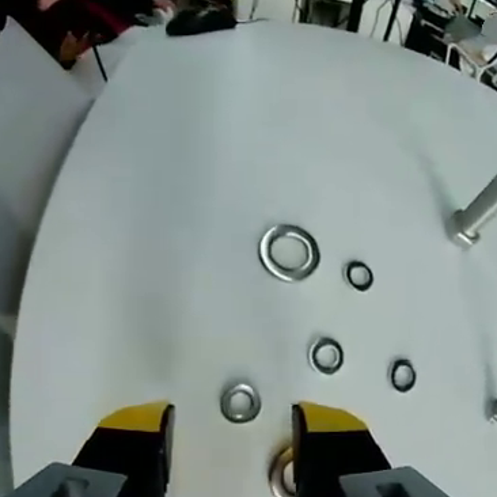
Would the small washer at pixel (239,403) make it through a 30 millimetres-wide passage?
Yes.
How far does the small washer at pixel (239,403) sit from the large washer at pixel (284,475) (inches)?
1.7 inches or so.
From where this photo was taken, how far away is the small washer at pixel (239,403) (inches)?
It's 4.9 inches away.
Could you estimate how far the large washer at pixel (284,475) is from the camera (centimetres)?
That's 10.9 centimetres.
